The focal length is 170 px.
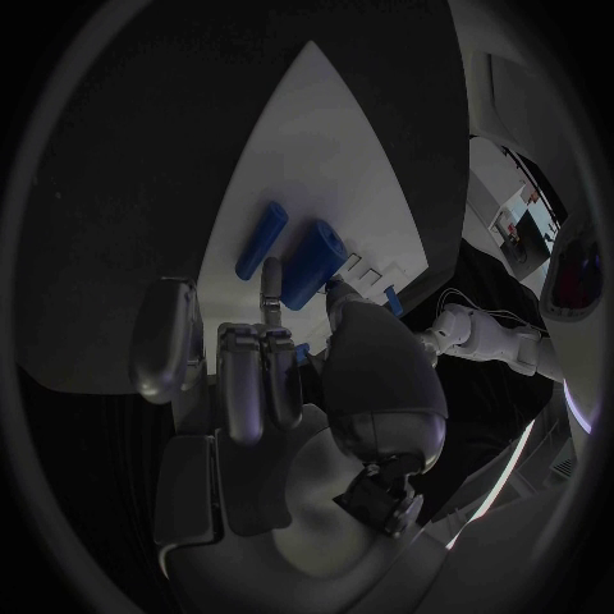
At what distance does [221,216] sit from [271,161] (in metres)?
0.040

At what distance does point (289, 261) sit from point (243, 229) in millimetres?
45

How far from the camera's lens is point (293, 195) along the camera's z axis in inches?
3.86

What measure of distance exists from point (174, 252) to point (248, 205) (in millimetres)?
59

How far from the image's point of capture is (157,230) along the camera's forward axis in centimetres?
7.8

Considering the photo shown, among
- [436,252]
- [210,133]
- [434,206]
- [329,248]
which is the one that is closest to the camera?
[210,133]

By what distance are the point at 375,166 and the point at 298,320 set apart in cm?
18.5

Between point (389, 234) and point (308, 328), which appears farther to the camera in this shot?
point (308, 328)

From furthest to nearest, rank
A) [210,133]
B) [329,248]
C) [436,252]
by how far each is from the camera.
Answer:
[436,252] → [329,248] → [210,133]

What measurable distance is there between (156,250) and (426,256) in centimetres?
38.0

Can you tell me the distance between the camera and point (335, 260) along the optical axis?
0.389ft

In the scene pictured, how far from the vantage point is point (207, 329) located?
0.169 metres

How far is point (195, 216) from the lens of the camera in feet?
0.279

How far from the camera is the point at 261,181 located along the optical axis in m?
0.084

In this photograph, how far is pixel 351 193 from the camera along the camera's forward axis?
111 millimetres

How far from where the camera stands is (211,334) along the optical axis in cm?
17.8

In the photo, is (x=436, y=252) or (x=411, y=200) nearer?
(x=411, y=200)

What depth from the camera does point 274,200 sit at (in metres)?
0.097

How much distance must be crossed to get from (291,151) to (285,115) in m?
0.016

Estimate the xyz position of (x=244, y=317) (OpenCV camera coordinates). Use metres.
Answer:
(-0.065, 0.011, 0.185)

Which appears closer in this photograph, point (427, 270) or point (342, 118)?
point (342, 118)

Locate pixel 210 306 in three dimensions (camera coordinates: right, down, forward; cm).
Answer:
(-8.9, 0.0, 15.0)

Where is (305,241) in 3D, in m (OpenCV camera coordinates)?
(0.001, -0.039, 0.125)
